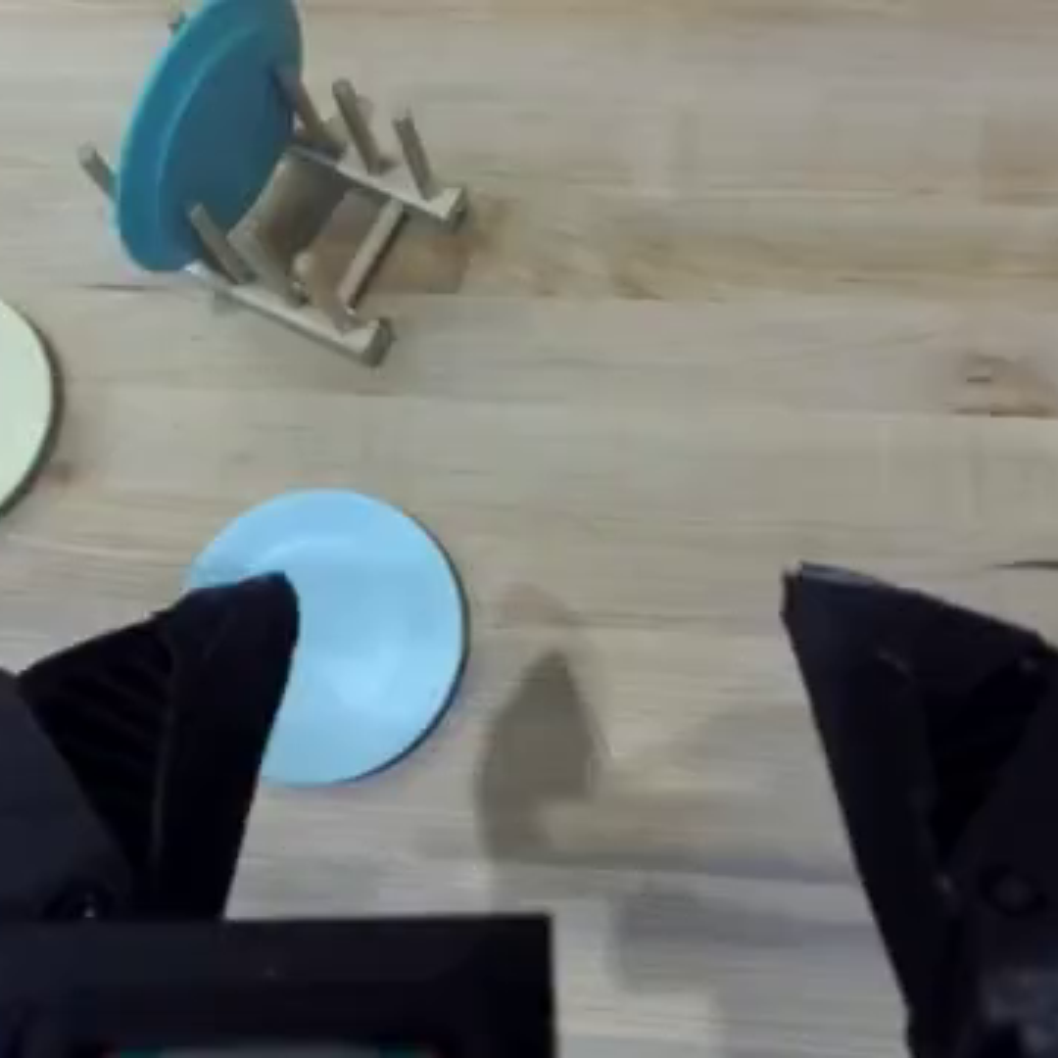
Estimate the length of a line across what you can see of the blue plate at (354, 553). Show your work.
Real size ≈ 11.3 cm
Opposite edges: (289, 496), (392, 761)
Size in the image = sqrt((392 - 289)^2 + (761 - 496)^2) = 284 px
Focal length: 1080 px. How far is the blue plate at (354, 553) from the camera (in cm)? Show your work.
Depth = focal length * real size / size in the image = 1080 * 11.3 / 284 = 43.0 cm
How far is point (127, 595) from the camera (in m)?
0.44
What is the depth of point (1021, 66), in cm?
45.3
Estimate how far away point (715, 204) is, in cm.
45.1
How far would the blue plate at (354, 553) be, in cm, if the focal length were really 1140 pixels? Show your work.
Depth = focal length * real size / size in the image = 1140 * 11.3 / 284 = 45.4 cm
